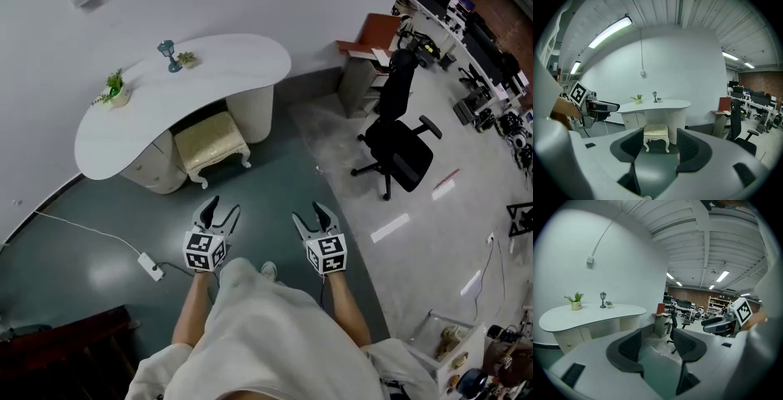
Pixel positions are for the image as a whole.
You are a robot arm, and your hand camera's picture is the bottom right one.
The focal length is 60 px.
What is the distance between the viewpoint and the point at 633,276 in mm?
1089

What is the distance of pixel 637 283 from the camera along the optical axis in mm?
1201

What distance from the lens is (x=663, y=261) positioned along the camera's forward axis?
1.794m

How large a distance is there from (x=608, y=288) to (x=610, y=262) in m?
0.421

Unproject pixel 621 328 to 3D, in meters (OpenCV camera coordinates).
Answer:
(-0.513, 0.397, 0.704)

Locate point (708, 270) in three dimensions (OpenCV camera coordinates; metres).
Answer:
(2.486, -1.502, 2.239)

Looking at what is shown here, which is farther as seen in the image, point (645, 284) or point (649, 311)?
point (649, 311)

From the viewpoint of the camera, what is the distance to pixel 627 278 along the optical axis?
3.301 feet

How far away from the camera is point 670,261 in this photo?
2.579 m

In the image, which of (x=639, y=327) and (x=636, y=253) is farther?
(x=639, y=327)

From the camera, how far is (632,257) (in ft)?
3.146

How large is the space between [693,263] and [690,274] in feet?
4.248

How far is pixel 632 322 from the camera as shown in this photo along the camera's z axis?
0.712m

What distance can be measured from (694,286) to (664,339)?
5622 mm

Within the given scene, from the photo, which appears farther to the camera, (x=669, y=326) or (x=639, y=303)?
(x=669, y=326)

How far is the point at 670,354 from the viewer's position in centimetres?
113.1

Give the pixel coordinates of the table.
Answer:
(587, 313)

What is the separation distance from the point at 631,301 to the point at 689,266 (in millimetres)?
3095
